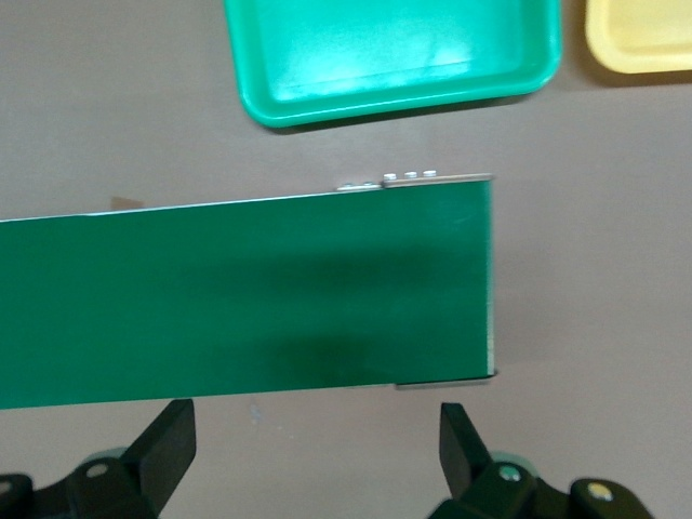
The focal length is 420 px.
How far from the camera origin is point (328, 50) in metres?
0.344

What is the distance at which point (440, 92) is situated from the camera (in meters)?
0.332

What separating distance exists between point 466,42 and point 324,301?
240 mm

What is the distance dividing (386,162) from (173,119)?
0.187 meters

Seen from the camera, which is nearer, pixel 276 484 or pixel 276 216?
pixel 276 216

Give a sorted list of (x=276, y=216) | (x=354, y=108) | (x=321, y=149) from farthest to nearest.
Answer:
(x=321, y=149) → (x=354, y=108) → (x=276, y=216)

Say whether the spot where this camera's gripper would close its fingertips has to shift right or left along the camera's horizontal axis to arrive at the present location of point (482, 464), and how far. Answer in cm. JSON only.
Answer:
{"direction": "right", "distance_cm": 4.7}

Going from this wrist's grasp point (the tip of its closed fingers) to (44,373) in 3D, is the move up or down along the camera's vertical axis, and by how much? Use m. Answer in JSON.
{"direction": "down", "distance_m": 0.028}

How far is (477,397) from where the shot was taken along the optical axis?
401 mm

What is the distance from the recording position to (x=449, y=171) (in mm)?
362

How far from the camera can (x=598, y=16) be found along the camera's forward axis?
31.1cm

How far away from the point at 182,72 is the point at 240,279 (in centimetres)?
18.7

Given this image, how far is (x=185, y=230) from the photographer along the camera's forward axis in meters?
0.303

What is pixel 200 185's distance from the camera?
0.367 meters

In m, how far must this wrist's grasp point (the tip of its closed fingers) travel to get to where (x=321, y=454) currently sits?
0.284

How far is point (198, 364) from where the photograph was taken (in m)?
0.321

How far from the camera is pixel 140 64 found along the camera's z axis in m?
0.349

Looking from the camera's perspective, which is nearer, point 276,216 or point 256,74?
point 276,216

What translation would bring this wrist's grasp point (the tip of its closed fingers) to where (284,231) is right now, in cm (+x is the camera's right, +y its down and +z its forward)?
(-3.5, -8.1, 13.9)

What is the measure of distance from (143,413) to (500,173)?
0.406 meters

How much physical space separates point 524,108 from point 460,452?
317 mm

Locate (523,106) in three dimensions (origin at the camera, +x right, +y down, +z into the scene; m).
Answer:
(0.148, -0.130, 0.350)

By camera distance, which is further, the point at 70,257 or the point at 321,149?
the point at 321,149

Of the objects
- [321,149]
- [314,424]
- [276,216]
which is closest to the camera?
[276,216]

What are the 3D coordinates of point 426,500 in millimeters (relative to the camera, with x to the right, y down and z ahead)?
(79, 243, 423)

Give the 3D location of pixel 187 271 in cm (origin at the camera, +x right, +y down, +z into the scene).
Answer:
(-11.9, 0.8, 30.9)

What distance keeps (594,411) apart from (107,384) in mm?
436
